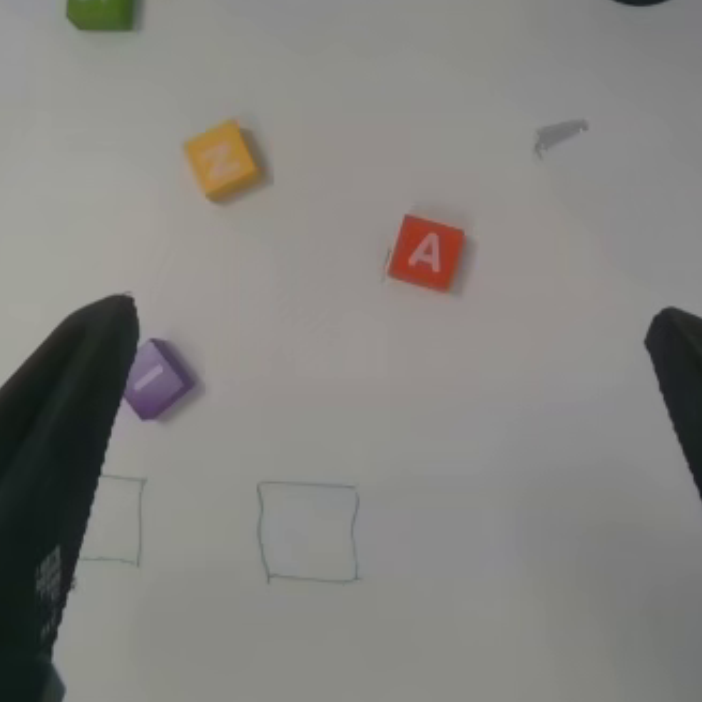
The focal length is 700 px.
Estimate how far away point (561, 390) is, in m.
0.341
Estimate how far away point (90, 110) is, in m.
0.368
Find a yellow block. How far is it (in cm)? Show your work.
Location: (225, 168)
Edges: (207, 131), (237, 190)
Apparent span = √((237 - 207)² + (190 - 131)²) = 66 px
Real span ≈ 3.3 cm
Depth = focal length · real span / apparent span = 700 · 3.3 / 66 = 35.0 cm
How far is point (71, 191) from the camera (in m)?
0.366
